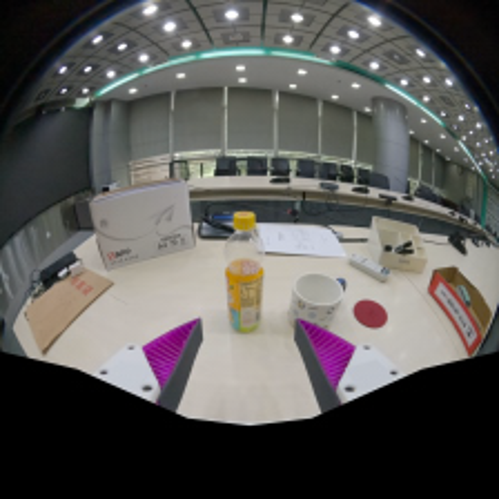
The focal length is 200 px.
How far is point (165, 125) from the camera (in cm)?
399.9
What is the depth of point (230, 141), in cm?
456.8
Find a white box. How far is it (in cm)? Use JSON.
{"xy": [384, 230], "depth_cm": 55.3}
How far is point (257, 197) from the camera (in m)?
1.773
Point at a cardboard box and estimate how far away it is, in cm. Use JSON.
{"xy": [137, 223], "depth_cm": 49.3}
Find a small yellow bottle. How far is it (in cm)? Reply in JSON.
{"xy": [246, 252], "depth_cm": 26.5}
